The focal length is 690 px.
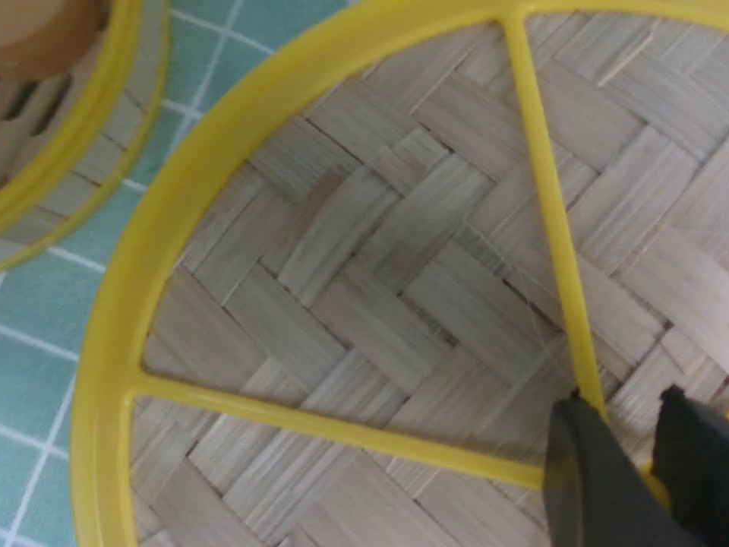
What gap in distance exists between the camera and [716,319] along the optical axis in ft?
0.452

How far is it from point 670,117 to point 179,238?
4.32 inches

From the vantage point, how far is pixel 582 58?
152 mm

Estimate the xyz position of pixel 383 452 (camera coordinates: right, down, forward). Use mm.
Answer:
(4, 36, 138)

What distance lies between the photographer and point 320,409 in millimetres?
141

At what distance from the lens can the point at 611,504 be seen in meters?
0.084

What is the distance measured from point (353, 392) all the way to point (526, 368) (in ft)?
0.114

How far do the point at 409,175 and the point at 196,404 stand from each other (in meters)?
0.067

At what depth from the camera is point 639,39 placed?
0.153m

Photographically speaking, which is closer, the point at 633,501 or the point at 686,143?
the point at 633,501

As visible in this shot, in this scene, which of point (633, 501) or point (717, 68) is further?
point (717, 68)

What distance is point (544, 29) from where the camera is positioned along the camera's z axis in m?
0.155

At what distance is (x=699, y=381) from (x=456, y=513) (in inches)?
2.12

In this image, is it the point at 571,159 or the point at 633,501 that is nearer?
the point at 633,501

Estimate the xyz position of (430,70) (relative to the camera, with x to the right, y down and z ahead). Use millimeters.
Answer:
(15, -45, 153)

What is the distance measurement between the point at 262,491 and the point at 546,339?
66mm

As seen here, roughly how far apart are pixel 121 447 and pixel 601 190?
0.381 ft

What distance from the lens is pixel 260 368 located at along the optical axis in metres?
0.145

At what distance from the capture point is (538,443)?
0.436ft

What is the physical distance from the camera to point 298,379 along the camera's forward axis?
14.2cm

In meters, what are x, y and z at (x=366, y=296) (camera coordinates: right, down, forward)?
(0.000, 0.005, 0.142)
